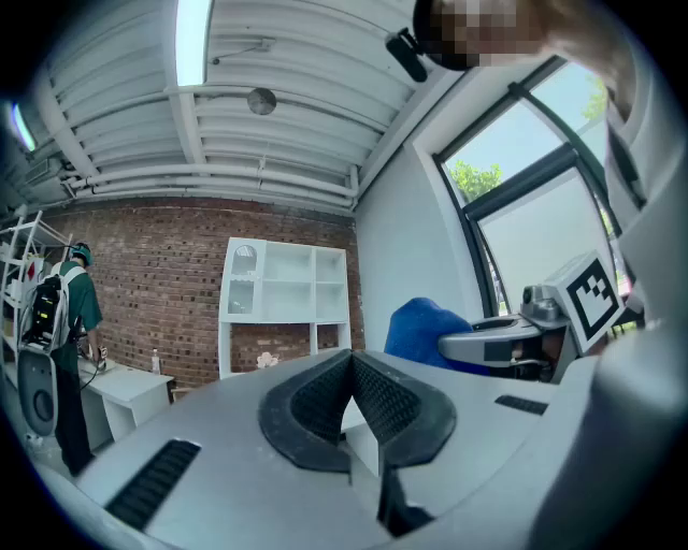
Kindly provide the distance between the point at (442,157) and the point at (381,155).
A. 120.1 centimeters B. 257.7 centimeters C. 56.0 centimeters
C. 56.0 centimeters
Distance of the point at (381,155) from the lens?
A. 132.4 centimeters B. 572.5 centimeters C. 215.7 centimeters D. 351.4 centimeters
A. 132.4 centimeters
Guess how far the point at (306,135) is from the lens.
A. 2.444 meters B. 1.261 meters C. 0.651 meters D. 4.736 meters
B. 1.261 meters
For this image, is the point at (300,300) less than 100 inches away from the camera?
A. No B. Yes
B. Yes
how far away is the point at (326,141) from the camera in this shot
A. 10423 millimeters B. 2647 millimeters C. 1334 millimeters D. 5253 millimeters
C. 1334 millimeters
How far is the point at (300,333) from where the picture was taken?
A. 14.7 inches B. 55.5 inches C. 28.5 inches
B. 55.5 inches
